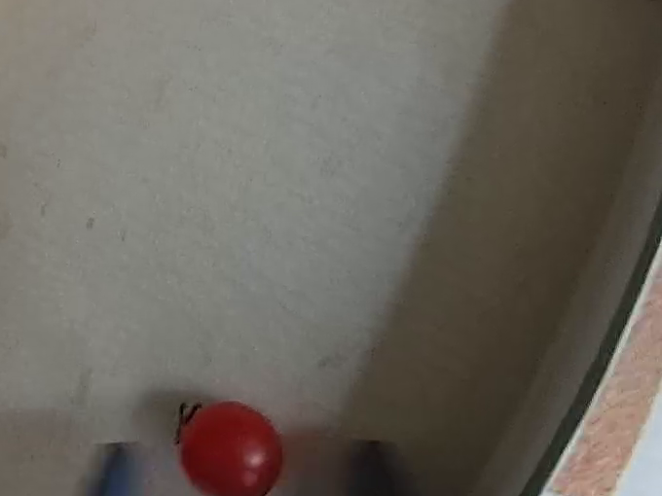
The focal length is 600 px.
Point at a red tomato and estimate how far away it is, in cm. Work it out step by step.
Location: (233, 451)
Opposite edges: (180, 452), (281, 452)
Size in the image = 281 - 180 = 101 px
Physical size: about 2.1 cm
Depth = focal length * physical size / size in the image = 600 * 2.1 / 101 = 12.5 cm
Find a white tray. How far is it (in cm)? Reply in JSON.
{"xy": [297, 100], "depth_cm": 12.9}
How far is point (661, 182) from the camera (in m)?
0.085
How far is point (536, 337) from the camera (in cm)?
11.5
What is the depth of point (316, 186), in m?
0.128
